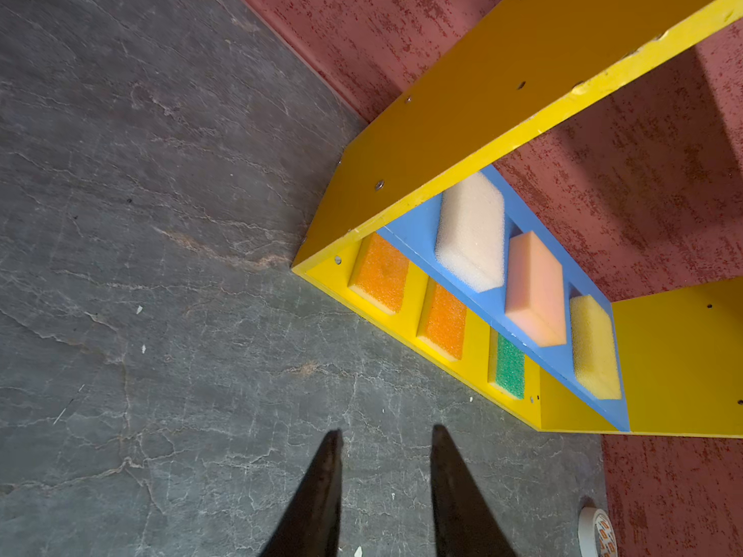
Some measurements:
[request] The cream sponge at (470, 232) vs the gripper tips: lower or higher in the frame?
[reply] Higher
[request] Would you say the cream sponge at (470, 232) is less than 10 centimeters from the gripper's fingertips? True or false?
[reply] False
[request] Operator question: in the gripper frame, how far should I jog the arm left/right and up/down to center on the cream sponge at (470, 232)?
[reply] Right 7.9 centimeters / down 3.8 centimeters
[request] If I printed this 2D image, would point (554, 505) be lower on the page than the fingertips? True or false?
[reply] True
